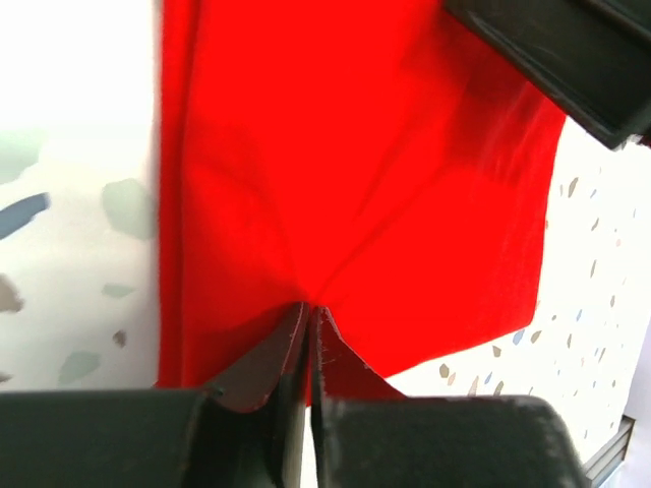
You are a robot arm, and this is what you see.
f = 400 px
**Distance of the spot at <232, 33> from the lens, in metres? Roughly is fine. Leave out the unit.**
0.11

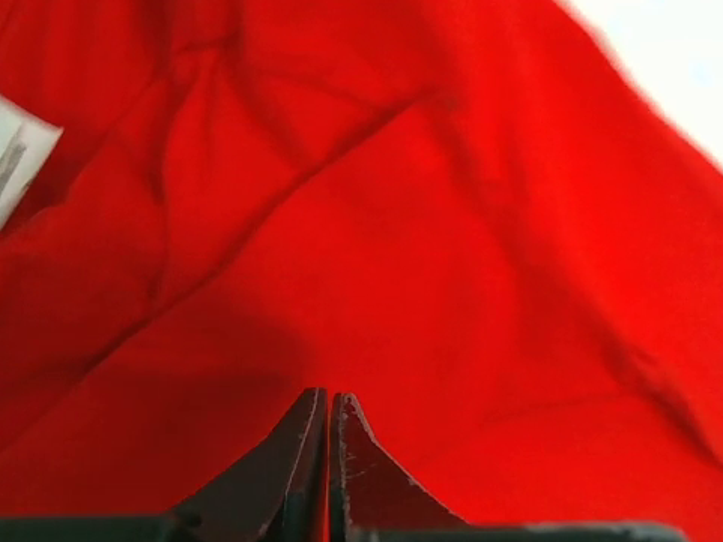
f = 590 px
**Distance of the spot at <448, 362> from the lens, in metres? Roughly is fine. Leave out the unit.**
0.20

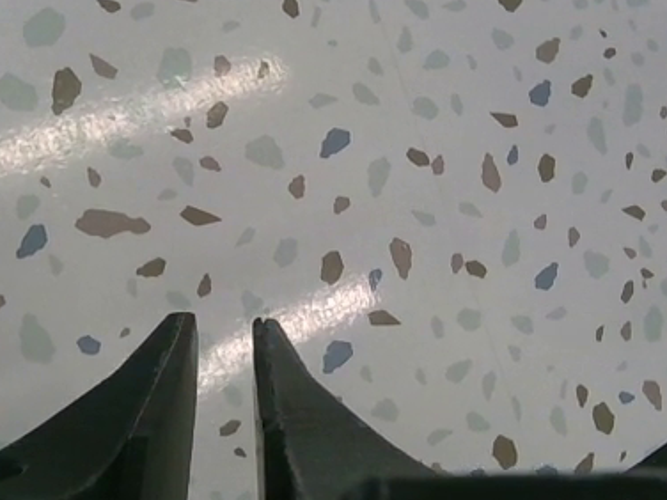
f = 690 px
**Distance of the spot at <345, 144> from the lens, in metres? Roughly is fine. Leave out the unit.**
0.34

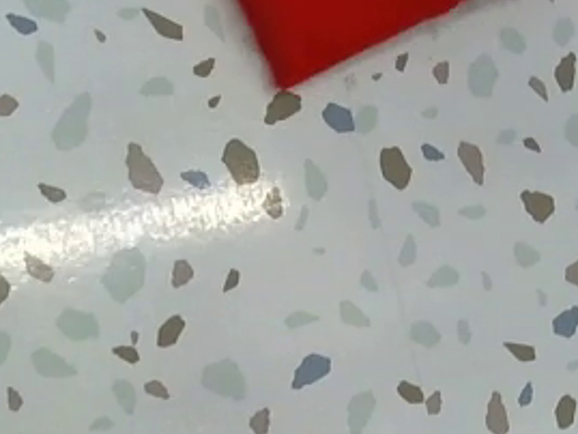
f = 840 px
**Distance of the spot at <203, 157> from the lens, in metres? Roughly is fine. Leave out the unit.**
0.34

